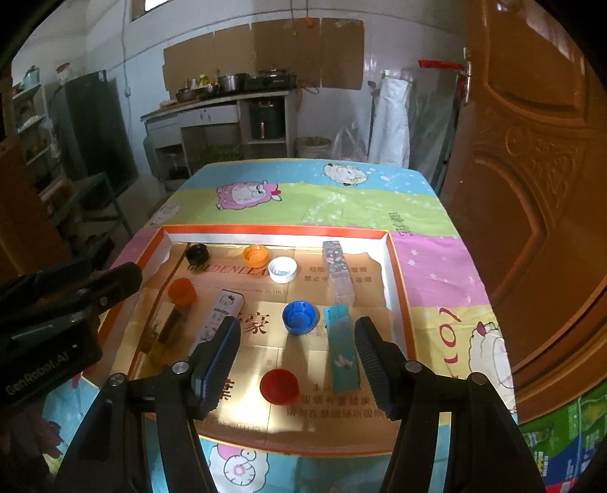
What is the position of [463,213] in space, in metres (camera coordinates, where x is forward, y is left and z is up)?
(0.712, -0.617, 0.174)

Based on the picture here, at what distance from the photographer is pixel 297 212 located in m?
0.348

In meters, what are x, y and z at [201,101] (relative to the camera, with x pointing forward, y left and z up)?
(1.216, 0.657, 1.063)

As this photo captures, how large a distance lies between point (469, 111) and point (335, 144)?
2.344ft

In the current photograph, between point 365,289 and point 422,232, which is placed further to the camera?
point 422,232

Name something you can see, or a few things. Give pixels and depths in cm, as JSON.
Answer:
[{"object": "red cap", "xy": [280, 386], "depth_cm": 16.2}, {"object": "tray", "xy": [395, 266], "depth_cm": 22.9}]

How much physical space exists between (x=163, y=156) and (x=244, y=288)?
198.9cm

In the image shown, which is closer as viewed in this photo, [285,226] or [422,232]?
[285,226]

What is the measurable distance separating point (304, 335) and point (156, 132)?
6.486ft

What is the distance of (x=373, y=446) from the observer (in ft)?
0.431

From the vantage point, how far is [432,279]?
0.250 metres

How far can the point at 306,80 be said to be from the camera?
4.852 feet

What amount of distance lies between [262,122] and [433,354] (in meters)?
1.670

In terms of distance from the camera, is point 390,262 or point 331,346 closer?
point 331,346

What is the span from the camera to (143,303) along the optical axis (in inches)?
9.04

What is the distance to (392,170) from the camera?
47.3 cm

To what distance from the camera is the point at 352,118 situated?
1637 millimetres

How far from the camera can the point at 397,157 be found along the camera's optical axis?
1.158m
